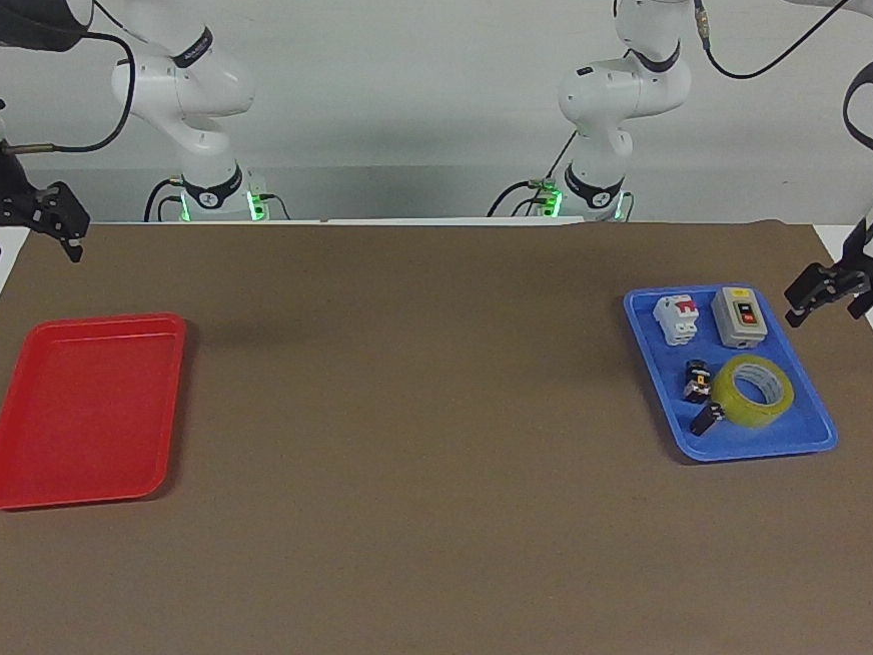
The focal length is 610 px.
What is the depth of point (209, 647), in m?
0.786
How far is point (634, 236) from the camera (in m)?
1.232
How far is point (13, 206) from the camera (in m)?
0.630
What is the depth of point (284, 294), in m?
1.136
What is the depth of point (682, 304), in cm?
103.9
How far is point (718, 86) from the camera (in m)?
1.729
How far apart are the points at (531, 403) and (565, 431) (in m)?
0.071
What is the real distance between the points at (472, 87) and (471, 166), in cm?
27.5
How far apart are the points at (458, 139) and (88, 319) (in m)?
1.189
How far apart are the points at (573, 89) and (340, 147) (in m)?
0.883
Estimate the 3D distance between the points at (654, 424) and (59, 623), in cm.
90.0
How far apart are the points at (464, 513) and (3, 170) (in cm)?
69.8
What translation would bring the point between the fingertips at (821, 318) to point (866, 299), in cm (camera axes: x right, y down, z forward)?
4.3, -2.4, -2.2
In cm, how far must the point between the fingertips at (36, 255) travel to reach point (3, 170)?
14.5
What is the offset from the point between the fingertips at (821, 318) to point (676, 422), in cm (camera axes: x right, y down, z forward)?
-12.5, 15.5, 15.2
